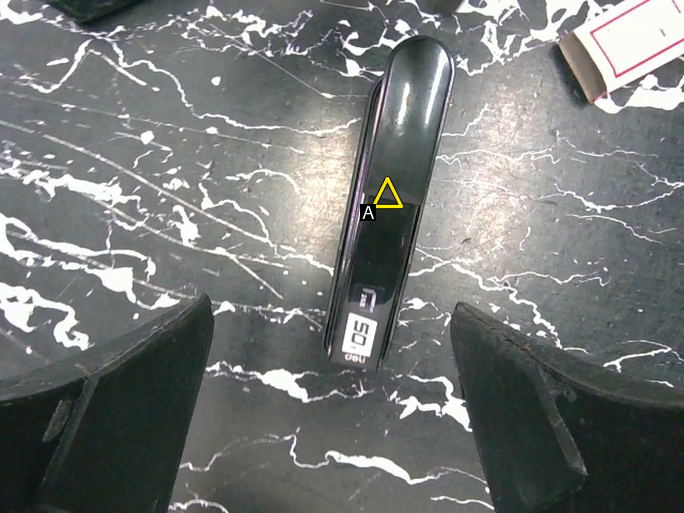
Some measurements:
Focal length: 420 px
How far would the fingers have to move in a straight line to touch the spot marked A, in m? 0.058 meters
